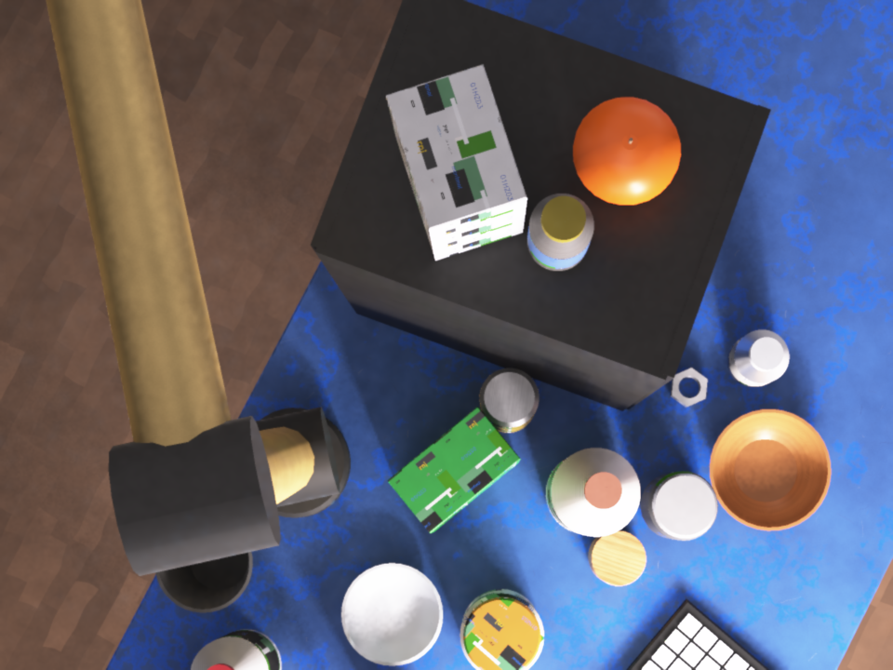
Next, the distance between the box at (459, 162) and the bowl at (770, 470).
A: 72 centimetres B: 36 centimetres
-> A: 72 centimetres
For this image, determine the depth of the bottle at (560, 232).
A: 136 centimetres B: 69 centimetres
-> A: 136 centimetres
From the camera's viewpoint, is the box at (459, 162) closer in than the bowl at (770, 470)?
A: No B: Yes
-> B: Yes
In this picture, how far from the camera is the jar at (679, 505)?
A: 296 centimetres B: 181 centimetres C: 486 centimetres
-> B: 181 centimetres
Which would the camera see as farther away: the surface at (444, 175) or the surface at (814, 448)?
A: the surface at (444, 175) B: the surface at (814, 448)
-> B: the surface at (814, 448)
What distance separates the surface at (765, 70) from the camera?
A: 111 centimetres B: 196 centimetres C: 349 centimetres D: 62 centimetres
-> B: 196 centimetres
